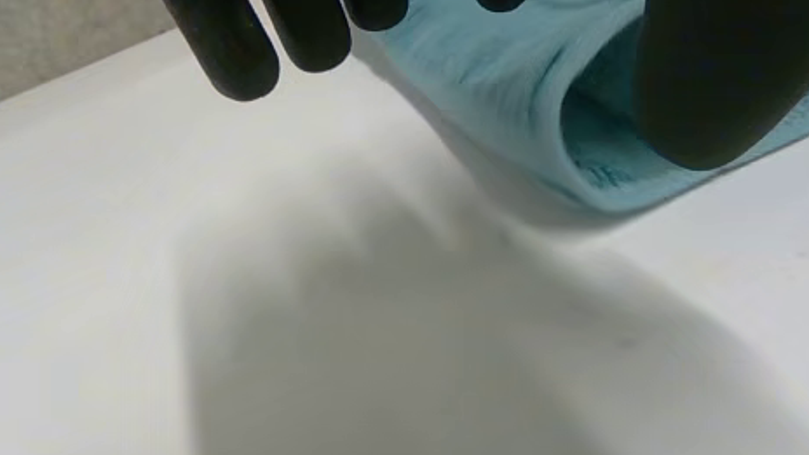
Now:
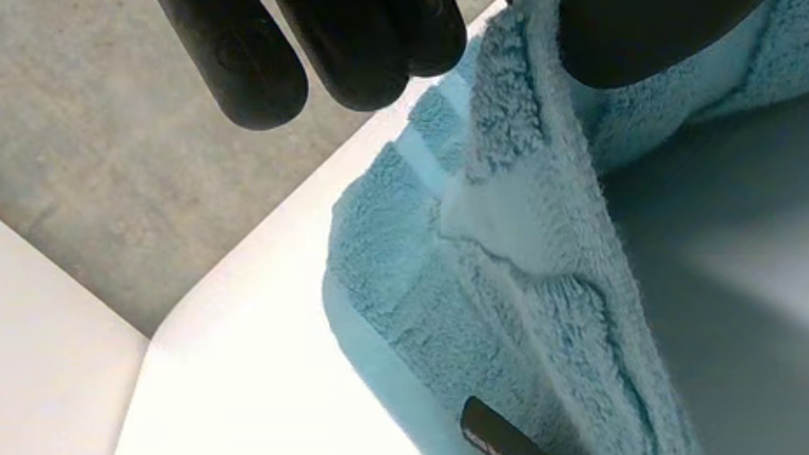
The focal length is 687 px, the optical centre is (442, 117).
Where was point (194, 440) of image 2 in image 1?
out of view
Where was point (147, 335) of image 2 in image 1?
out of view
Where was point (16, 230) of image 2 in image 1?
out of view
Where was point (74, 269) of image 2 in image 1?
out of view
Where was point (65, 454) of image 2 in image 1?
out of view
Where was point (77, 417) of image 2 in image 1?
out of view
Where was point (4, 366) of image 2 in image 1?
out of view
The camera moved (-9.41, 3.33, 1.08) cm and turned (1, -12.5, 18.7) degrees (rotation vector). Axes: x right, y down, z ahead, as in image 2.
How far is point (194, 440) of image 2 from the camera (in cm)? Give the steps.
Same point in image 1: out of view, so can't triangulate
Depth by eye ≈ 37.8 cm
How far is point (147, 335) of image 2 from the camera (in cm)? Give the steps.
Same point in image 1: out of view, so can't triangulate
Depth by eye ≈ 62.2 cm
